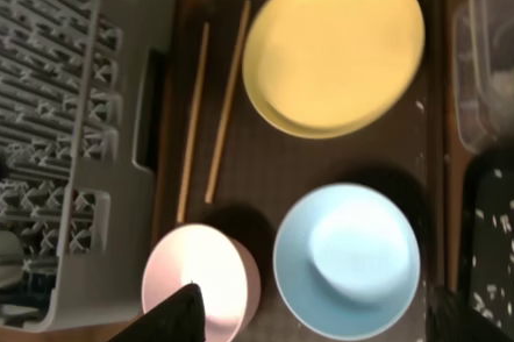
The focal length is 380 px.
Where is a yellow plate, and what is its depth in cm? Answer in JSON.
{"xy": [333, 48], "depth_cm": 38.4}
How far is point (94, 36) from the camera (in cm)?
38.7
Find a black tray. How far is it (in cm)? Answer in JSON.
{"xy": [387, 157], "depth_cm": 34.6}
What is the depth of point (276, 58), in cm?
40.5
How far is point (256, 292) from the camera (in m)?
0.353
